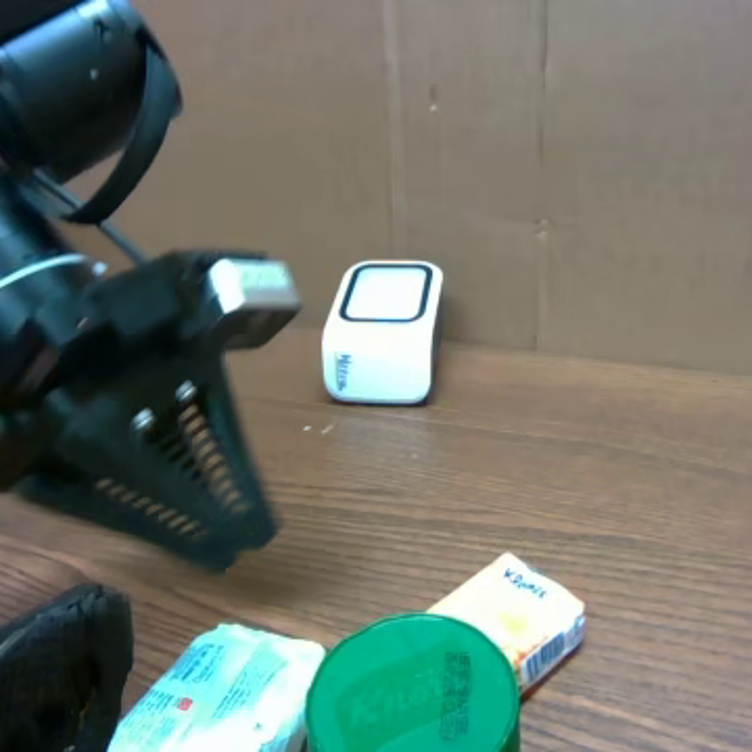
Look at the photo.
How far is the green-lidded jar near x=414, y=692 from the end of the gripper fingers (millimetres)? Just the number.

128

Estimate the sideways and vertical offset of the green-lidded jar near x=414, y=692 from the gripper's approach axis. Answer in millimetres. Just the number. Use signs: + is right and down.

-12, 103

